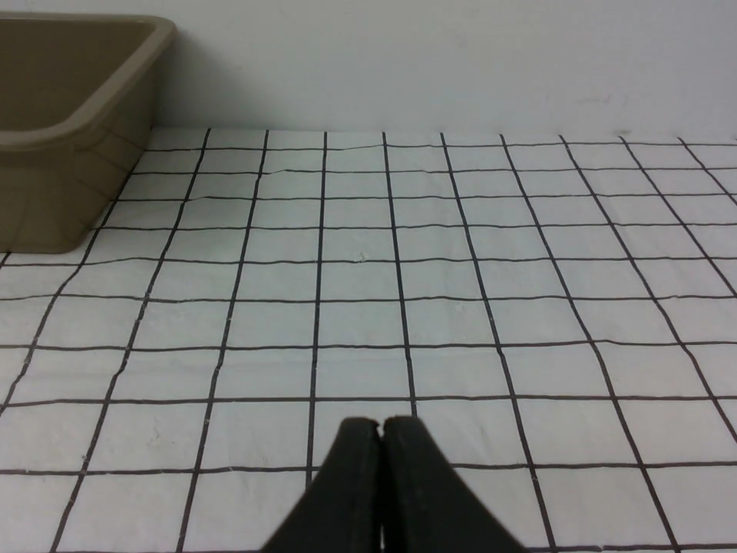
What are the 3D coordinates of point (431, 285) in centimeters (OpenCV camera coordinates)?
(3.7, 0.5, 41.4)

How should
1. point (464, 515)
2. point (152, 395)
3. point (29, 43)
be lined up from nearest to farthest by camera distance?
point (464, 515), point (152, 395), point (29, 43)

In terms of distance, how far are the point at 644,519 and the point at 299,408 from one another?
0.16 metres

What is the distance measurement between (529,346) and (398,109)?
276 millimetres

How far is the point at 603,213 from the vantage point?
1.602ft

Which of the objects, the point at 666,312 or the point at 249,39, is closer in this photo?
the point at 666,312

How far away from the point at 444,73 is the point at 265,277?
24.7 centimetres

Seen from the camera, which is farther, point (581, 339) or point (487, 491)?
point (581, 339)

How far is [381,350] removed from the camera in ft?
1.20

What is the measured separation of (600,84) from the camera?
1.846 ft

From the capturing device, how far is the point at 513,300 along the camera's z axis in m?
0.40

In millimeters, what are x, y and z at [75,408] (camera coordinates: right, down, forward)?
(-138, 62, 328)

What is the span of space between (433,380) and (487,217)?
167 mm

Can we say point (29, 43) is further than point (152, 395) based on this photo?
Yes

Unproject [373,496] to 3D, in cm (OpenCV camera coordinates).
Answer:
(0.1, 2.8, 8.9)

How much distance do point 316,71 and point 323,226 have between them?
0.16 m

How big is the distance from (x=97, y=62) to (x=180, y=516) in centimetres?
37.9

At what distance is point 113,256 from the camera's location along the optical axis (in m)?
0.43

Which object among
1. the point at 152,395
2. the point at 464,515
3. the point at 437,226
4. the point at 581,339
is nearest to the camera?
the point at 464,515

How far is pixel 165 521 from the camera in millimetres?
279

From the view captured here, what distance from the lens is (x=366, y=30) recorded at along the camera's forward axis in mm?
537

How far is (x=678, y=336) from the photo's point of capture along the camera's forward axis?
0.38 m

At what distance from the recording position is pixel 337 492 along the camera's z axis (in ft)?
0.29
